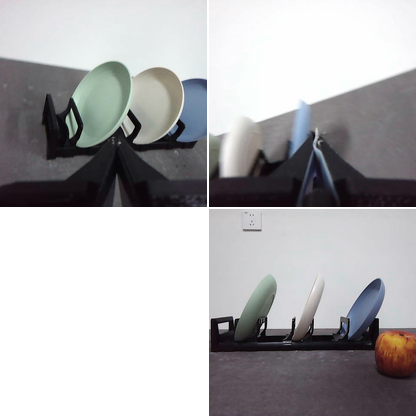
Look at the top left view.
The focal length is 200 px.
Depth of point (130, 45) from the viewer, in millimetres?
about 833 millimetres

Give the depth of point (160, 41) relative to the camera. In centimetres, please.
about 86.7 centimetres

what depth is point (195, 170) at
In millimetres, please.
about 470 millimetres

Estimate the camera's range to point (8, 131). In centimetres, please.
about 41.8 centimetres

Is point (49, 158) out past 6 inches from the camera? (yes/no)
yes

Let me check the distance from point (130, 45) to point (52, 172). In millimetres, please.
about 634 millimetres

